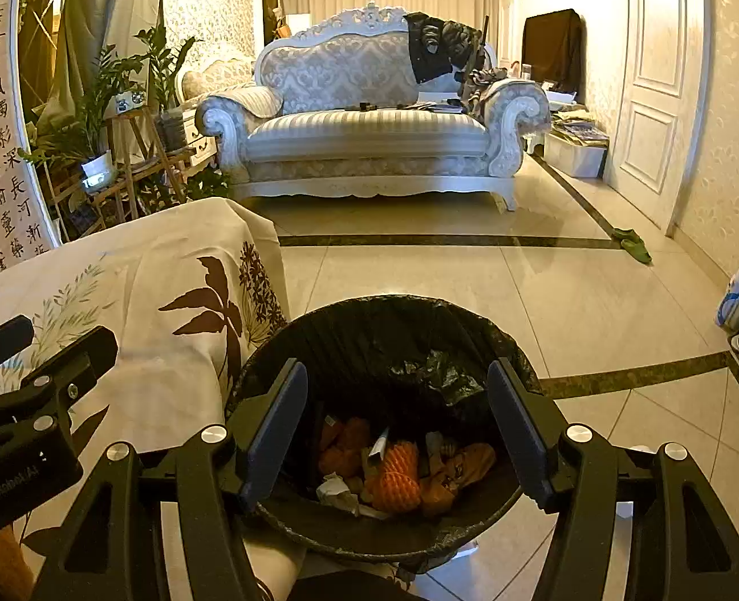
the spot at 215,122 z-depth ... 161cm
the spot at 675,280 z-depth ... 122cm
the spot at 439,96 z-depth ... 192cm
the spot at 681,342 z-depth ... 94cm
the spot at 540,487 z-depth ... 6cm
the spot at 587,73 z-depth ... 215cm
